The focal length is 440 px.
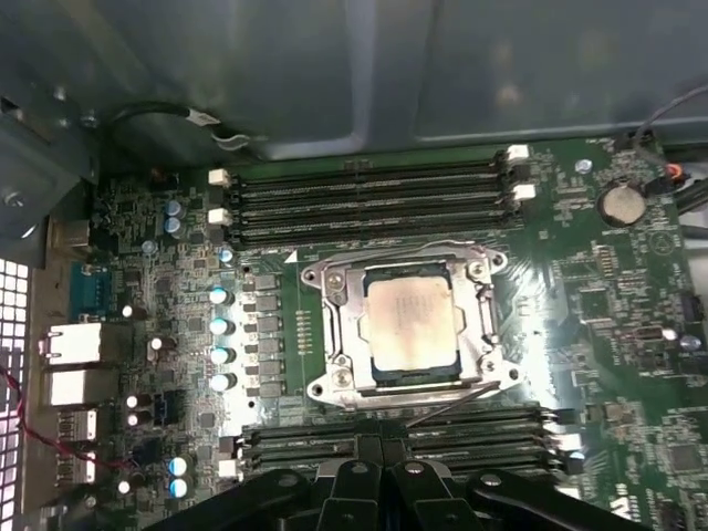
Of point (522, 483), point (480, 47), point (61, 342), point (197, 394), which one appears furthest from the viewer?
point (197, 394)

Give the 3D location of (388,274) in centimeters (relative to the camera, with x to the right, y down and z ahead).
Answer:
(1.7, 0.2, 21.6)

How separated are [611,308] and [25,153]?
26.1 cm

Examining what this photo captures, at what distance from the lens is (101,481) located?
0.20m

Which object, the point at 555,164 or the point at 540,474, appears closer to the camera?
the point at 540,474

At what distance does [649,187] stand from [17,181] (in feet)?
0.93

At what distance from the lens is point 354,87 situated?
0.600 ft

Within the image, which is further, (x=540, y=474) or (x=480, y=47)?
(x=540, y=474)

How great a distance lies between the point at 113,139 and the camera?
194 mm

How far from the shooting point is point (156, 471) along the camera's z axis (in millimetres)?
207

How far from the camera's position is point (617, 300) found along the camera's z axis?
21.8 centimetres

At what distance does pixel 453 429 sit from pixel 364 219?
11.2cm

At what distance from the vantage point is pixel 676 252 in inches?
8.72

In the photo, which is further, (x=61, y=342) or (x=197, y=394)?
(x=197, y=394)

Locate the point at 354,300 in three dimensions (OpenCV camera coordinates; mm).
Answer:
(0, 14, 214)

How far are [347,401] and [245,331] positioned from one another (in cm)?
6.1

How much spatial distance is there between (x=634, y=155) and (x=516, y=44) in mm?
117

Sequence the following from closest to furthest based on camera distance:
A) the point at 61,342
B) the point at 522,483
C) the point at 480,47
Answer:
the point at 522,483 < the point at 480,47 < the point at 61,342

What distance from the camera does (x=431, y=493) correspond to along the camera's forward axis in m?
0.10

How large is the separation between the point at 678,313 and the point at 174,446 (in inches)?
10.10

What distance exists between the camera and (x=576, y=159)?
23.2cm

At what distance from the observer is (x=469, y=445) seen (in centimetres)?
20.4

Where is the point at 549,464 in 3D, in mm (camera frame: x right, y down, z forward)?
(86, 85, 191)
